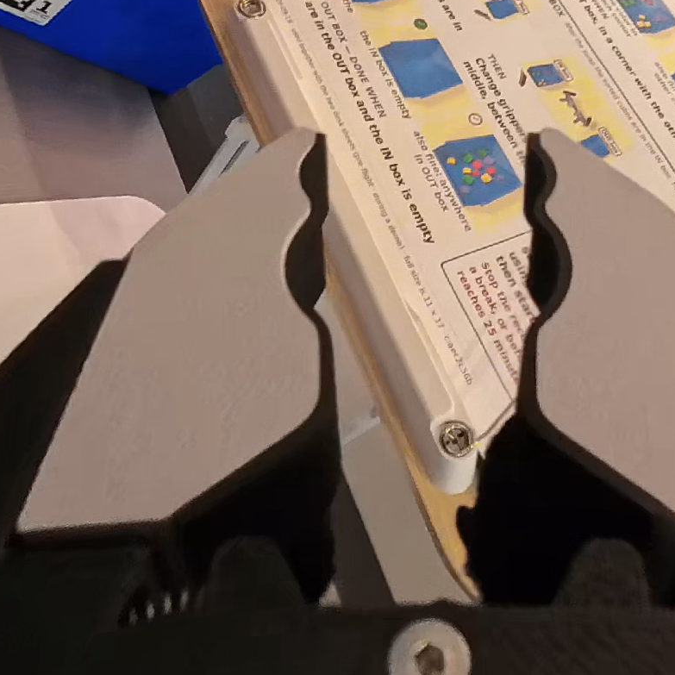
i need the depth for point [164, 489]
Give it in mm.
About 72 millimeters from the camera.
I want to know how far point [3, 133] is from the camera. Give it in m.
Point [3, 133] sits about 0.395 meters away.
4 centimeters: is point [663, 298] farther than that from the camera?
Yes.
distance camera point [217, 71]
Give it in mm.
Looks like 603 millimeters.
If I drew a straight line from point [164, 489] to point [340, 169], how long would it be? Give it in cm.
Around 21.8 centimeters.
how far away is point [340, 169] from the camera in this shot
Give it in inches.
That's 10.7 inches.
